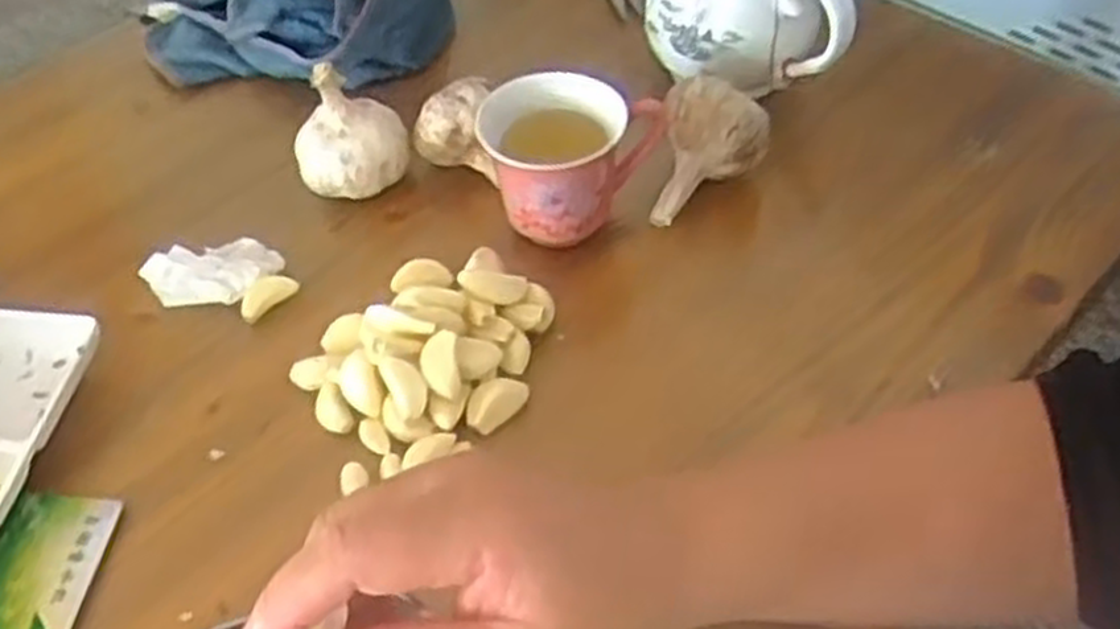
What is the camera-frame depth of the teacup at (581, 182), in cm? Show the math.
Opposite edges: (474, 130), (664, 130)
True size across the line of sight ≈ 9.6 cm
Size in the image = 664 − 474 = 190 px
Focal length ≈ 1060 px
Depth = focal length × true size ÷ size in the image = 1060 × 9.6 ÷ 190 = 53.6 cm
